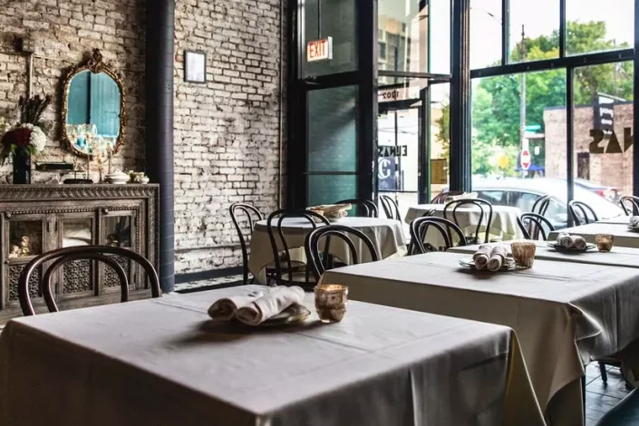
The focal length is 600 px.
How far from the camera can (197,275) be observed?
6.99 m

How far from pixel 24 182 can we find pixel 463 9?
5.40 m

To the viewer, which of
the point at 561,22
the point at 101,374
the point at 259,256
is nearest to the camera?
the point at 101,374

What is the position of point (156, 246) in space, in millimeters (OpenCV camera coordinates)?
(-1558, 321, 5821)

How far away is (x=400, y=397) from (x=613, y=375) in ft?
9.16

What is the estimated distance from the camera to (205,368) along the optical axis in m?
1.14

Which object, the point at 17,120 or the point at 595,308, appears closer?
the point at 595,308

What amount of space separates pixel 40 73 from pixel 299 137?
3.26 meters

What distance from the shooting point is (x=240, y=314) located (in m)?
1.41

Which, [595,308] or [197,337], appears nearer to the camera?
[197,337]

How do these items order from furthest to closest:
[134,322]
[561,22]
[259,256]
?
[561,22] → [259,256] → [134,322]

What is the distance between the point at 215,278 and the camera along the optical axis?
711 centimetres

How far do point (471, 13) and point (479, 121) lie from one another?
138 centimetres

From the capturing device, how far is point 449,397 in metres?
1.27

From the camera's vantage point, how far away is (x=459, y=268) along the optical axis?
7.69ft

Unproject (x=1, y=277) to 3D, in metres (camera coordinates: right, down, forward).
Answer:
(-2.50, 0.50, 4.82)

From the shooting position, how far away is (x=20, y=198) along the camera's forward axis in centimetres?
488

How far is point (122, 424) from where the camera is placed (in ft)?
3.81

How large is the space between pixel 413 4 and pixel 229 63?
8.39 feet

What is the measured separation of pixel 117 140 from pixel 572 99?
5.06 metres

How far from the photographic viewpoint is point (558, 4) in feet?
22.3

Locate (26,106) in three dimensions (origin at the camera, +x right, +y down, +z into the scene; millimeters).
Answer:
(-2662, -972, 5498)

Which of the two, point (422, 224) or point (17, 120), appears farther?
point (17, 120)
